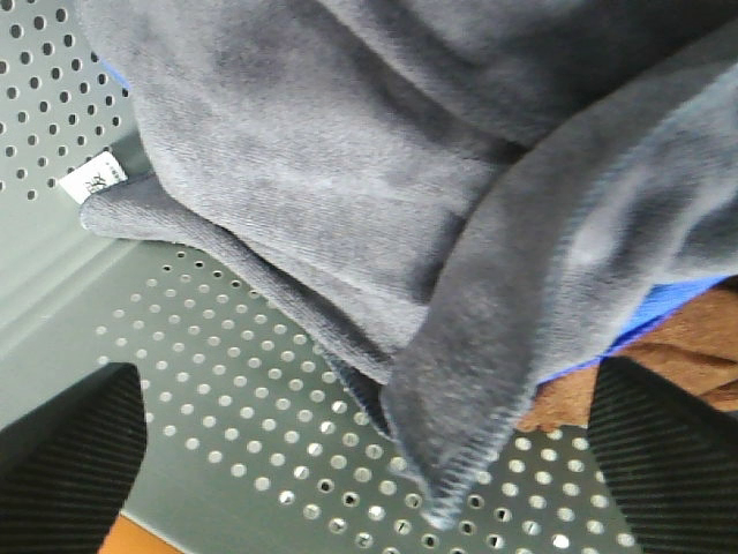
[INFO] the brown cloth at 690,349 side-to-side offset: 10.8 cm to the right
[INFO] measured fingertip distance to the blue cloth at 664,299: 10.6 cm
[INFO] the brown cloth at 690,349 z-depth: 19.0 cm
